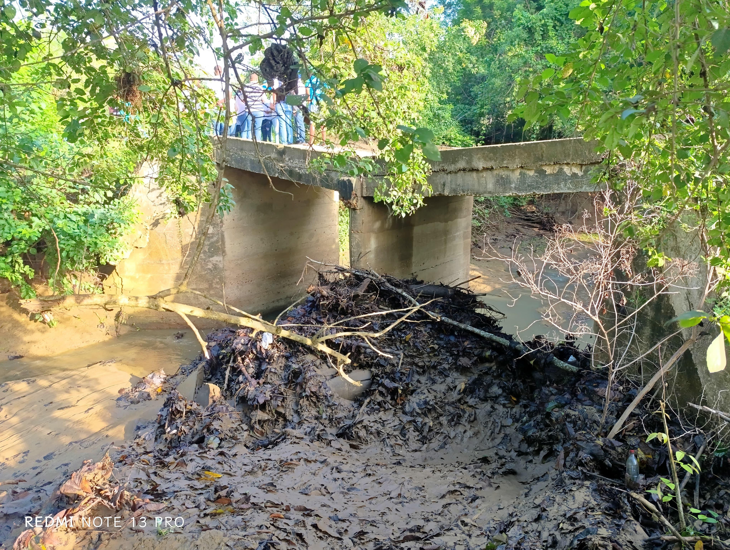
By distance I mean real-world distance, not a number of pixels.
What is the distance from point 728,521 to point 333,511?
9.16 ft

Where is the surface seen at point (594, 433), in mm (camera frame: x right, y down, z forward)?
(2088, 1446, 4246)

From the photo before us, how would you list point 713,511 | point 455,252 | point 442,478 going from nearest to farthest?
point 713,511 → point 442,478 → point 455,252

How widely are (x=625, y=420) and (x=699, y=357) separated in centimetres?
93

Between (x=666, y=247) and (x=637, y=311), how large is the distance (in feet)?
3.51

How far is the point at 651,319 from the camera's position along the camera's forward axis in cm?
491

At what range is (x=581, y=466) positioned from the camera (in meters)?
3.91

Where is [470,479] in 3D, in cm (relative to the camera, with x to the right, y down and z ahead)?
(97, 188, 429)

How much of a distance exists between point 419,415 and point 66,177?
14.0 ft

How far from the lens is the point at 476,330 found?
248 inches

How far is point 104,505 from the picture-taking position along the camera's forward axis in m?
3.22

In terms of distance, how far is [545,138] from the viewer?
1661 cm

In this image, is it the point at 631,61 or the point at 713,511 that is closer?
the point at 631,61

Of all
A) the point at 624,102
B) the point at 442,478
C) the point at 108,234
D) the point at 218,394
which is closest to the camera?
the point at 624,102

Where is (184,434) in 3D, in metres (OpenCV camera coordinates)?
(-1.98, 1.75, 5.11)

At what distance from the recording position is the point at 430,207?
10656 mm

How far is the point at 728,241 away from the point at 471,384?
140 inches

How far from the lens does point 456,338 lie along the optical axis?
6.45 m

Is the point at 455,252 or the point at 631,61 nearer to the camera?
the point at 631,61

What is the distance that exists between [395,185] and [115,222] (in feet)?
21.2

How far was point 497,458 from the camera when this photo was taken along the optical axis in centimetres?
476

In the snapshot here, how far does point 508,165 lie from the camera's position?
686 centimetres

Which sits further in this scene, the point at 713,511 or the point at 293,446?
the point at 293,446
